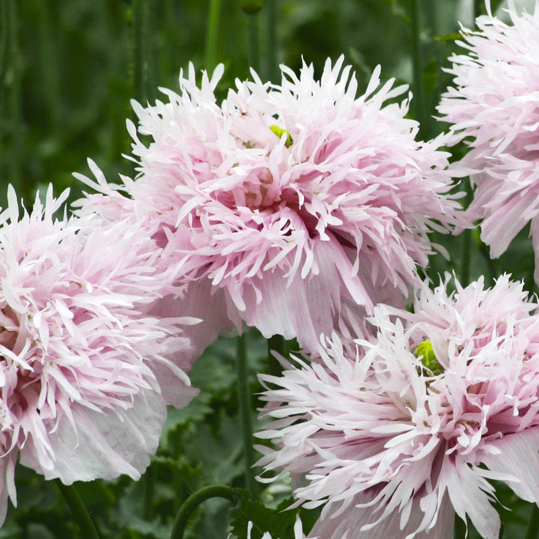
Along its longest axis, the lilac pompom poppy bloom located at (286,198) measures 10.2 centimetres.
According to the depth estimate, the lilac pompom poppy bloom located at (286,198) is 43.0 centimetres from the camera.
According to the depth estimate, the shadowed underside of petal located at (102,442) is 38.8 centimetres from the camera.
